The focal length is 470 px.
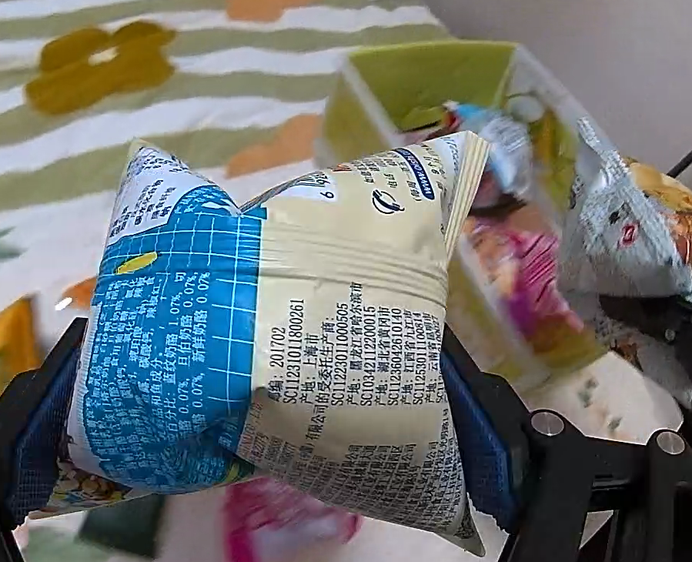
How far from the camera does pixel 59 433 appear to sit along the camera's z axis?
0.078 m

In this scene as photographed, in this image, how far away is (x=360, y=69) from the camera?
15.13 inches

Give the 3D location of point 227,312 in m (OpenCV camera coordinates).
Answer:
(-0.019, 0.005, 0.076)

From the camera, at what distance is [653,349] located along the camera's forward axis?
0.167 m

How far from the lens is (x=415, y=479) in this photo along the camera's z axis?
8.8 centimetres

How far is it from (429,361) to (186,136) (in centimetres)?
64.0

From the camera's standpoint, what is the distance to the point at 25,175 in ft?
1.744

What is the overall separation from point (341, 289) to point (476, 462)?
1.71 inches

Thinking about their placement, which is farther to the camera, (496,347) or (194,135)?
(194,135)

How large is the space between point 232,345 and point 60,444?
43 mm

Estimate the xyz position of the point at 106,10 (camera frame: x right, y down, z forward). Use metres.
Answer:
(-0.437, -0.500, 0.697)

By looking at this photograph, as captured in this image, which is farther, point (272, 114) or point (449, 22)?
point (449, 22)

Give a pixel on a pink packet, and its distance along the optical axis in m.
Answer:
(279, 533), 0.283 m

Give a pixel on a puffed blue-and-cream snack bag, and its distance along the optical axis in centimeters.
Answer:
(271, 340), 7.7 centimeters

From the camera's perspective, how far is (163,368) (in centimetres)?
7.3

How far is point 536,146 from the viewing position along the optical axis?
1.652 ft

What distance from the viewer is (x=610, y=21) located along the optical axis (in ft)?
2.647

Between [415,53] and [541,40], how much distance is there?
30.93 inches

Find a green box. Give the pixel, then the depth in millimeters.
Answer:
(425, 71), 437 millimeters

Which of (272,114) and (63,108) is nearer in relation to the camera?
(63,108)
